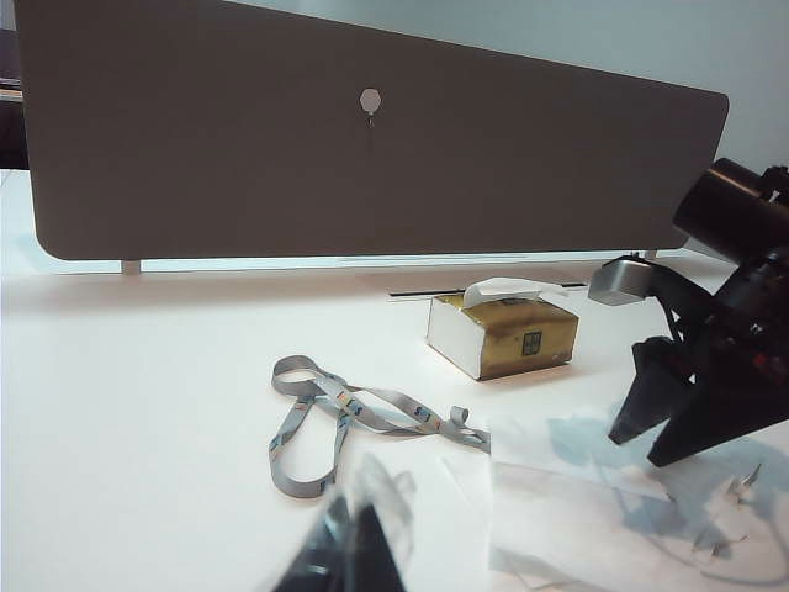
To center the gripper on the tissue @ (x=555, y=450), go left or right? right
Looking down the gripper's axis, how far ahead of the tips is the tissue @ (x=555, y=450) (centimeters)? approx. 28.1 centimeters
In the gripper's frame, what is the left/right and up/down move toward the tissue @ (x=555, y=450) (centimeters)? right by 13.1 centimeters, down by 25.7 centimeters
